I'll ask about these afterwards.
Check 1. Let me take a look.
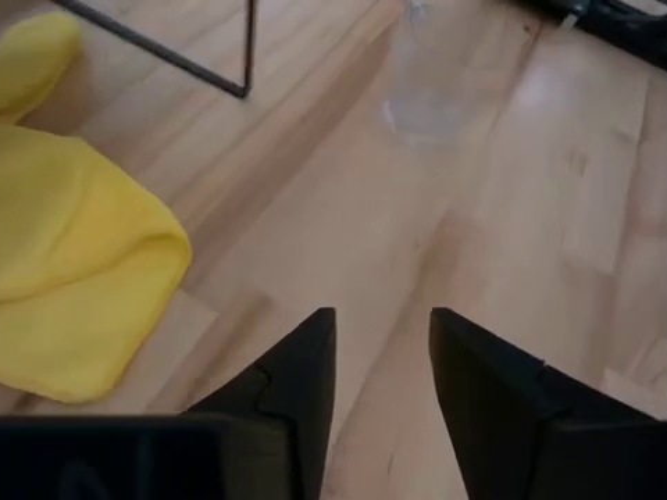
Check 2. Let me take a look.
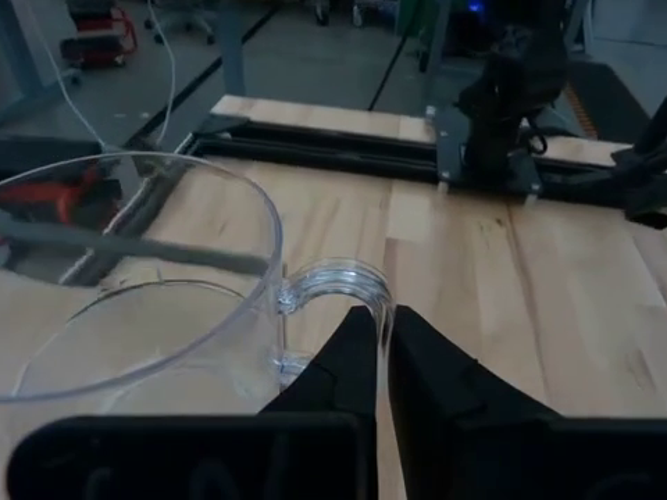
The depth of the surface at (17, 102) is 104.2 inches.
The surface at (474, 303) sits 16.3 inches from the camera.
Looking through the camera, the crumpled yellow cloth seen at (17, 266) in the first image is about 9.1 inches away.
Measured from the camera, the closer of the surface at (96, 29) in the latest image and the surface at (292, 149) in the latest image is the surface at (292, 149) in the latest image.
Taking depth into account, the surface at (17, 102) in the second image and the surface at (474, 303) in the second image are 122.3 inches apart.
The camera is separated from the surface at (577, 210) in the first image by 14.5 inches.
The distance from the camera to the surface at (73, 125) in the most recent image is 100.9 inches.
